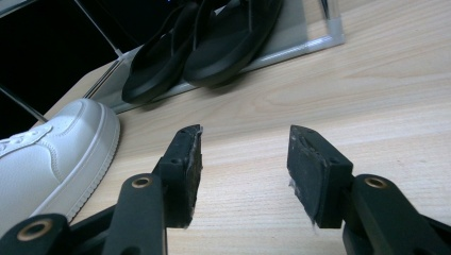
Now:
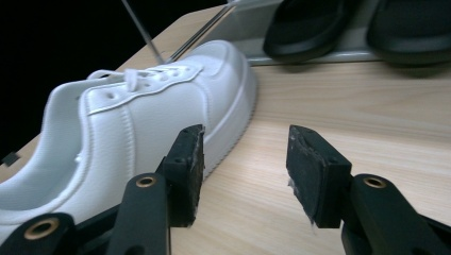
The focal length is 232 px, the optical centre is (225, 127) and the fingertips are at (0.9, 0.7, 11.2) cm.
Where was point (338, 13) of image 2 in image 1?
[171, 55]
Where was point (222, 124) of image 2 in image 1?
[74, 173]
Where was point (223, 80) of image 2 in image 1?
[73, 134]
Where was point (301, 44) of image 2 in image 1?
[142, 87]
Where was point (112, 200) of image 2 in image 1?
out of view
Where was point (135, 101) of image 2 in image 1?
out of view
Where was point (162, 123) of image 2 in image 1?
out of view
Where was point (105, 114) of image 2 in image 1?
out of view
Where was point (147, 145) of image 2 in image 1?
out of view
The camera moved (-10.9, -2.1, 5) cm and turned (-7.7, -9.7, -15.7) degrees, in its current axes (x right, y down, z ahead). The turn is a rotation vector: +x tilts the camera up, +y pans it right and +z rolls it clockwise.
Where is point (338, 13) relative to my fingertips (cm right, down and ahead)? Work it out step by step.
Match in image 1: (171, 55)
Lens distortion: small
Corrected for the turn = (171, 55) rotated by (7.7, 9.7, 15.7) degrees = (235, 14)
Disparity in x = 235 − 338 = -103 px
Pixels from centre = 235 − 225 = 10 px
Depth = (focal length × move right − pixels from centre × move ahead) ÷ disparity = (232 × (-10.9) − 10 × 5) ÷ (-103) = (-2528.8 − 50) ÷ (-103) = -2578.8 ÷ (-103) = 25.0 cm
Right of the camera ≈ 12.4 cm
Down from the camera ≈ -12.4 cm
Offset = (right, down, depth) − fingertips = (12.4, -12.4, 25.0) − (0.9, 0.7, 11.2) = (11.5, -13.1, 13.8) cm
Would the fingertips close on that exact spot? no
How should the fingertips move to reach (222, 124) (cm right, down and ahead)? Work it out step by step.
Match in image 1: (74, 173)
Lens distortion: small
Corrected for the turn = (74, 173) rotated by (7.7, 9.7, 15.7) degrees = (123, 106)
Disparity in x = 123 − 222 = -99 px
Pixels from centre = 123 − 225 = -102 px
Depth = (focal length × move right − pixels from centre × move ahead) ÷ disparity = (232 × (-10.9) − (-102) × 5) ÷ (-99) = (-2528.8 − (-510)) ÷ (-99) = -2018.8 ÷ (-99) = 20.4 cm
Right of the camera = (x − centre x) × depth ÷ focal length = (222 − 225) × 20.4 ÷ 232 = -0.3 cm
Down from the camera = (y − centre y) × depth ÷ focal length = (124 − 127) × 20.4 ÷ 232 = -0.3 cm
Offset = (right, down, depth) − fingertips = (-0.3, -0.3, 20.4) − (0.9, 0.7, 11.2) = (-1.2, -1.0, 9.2) cm
Would the fingertips close on that exact spot? no
